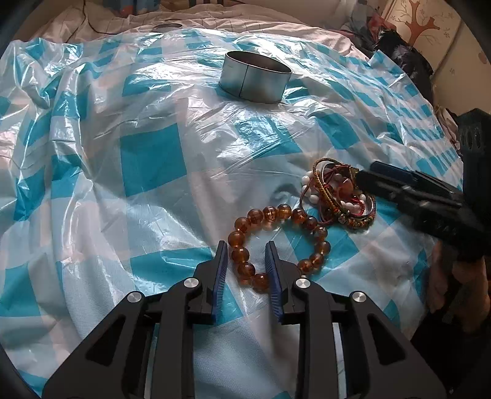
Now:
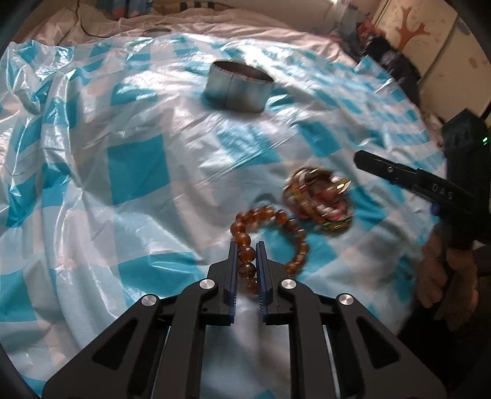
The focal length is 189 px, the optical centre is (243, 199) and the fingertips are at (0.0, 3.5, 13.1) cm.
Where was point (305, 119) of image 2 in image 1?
[322, 111]
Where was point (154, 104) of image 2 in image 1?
[168, 94]
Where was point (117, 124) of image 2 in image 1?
[129, 114]
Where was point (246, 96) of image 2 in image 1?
[263, 86]
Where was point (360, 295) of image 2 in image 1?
[379, 291]
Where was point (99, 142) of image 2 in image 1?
[111, 132]
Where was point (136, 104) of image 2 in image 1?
[149, 94]
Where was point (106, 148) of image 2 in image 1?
[118, 138]
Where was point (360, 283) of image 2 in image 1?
[380, 279]
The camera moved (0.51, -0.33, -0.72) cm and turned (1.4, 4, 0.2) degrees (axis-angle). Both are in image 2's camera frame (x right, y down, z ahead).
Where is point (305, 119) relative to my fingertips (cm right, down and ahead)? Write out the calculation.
Match in image 1: (322, 111)
Lens distortion: too large to triangulate
Depth by eye ≈ 25.1 cm
Right of the camera ≈ 9.1 cm
Down from the camera ≈ -11.8 cm
From the fingertips = (right, down, depth) - fingertips = (9.1, -11.8, 25.1) - (0.0, 3.5, 13.1) = (9.1, -15.3, 12.0) cm
Between the fingers? no
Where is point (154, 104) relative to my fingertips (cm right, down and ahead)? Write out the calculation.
Match in image 1: (168, 94)
Lens distortion: too large to triangulate
Depth by eye ≈ 17.2 cm
Right of the camera ≈ -9.9 cm
Down from the camera ≈ -10.5 cm
From the fingertips = (right, down, depth) - fingertips = (-9.9, -10.5, 17.2) - (0.0, 3.5, 13.1) = (-9.9, -14.0, 4.1) cm
Between the fingers? no
